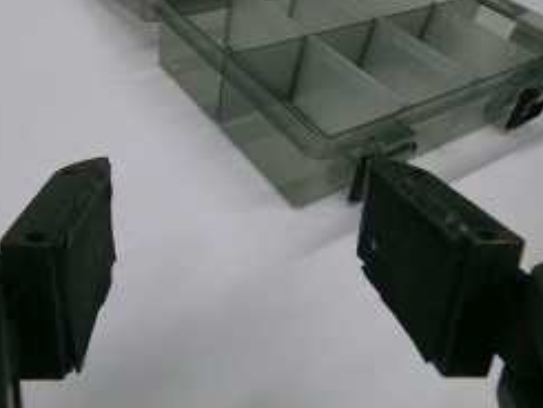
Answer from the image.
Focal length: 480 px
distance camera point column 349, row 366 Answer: approx. 16.8 cm
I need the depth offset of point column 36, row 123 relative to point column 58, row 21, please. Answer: approx. -6.4 cm
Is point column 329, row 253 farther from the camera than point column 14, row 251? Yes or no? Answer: yes
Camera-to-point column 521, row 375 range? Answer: approx. 7.8 cm
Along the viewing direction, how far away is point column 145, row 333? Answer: approx. 15.9 cm
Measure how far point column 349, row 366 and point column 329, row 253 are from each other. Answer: approx. 4.7 cm
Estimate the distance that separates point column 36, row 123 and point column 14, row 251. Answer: approx. 17.3 cm
